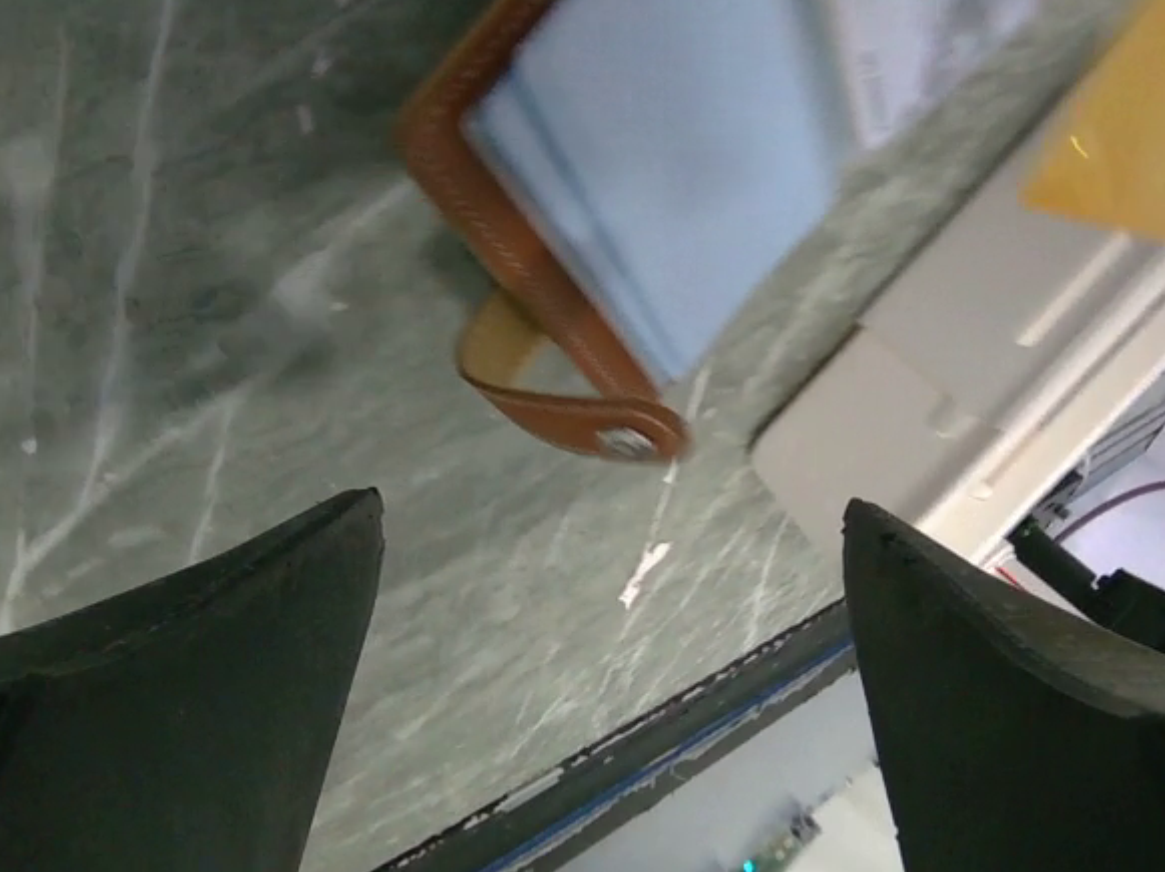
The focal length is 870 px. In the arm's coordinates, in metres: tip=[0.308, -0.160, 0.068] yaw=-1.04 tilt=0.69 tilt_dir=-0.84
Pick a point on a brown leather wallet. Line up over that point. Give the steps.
Brown leather wallet: at (614, 425)
Going straight down, the gripper lands at: (542, 445)
Gap right in the image ≈ 0.007 m
Gap up in the image ≈ 0.011 m
Image right, in the arm's axes = (cos(yaw), sin(yaw)) = (cos(-1.04), sin(-1.04)) = (0.506, -0.862)
Image up, in the arm's axes = (-sin(yaw), cos(yaw)) = (0.862, 0.506)
Move = gap right × image right + gap up × image up = 0.007 × (0.506, -0.862) + 0.011 × (0.862, 0.506) = (0.013, 0.000) m
Target = tip + move = (0.308, -0.160) + (0.013, 0.000) = (0.321, -0.160) m
Length of the move = √(0.013² + 0.000²) = 0.013 m
Lined up before moving (within 0.02 m)? 0.013 < 0.02, so yes
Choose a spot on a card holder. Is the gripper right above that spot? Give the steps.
Card holder: at (626, 125)
Going straight down, the gripper lands at: (542, 445)
Gap right in the image ≈ 0.032 m
Gap up in the image ≈ 0.047 m
Image right, in the arm's axes = (cos(yaw), sin(yaw)) = (cos(-1.04), sin(-1.04)) = (0.506, -0.862)
Image up, in the arm's axes = (-sin(yaw), cos(yaw)) = (0.862, 0.506)
Move = gap right × image right + gap up × image up = 0.032 × (0.506, -0.862) + 0.047 × (0.862, 0.506) = (0.057, -0.004) m
Target = tip + move = (0.308, -0.160) + (0.057, -0.004) = (0.365, -0.164) m
Length of the move = √(0.057² + (-0.004)²) = 0.057 m
Lined up (within 0.02 m)? 0.057 ≥ 0.02, so no
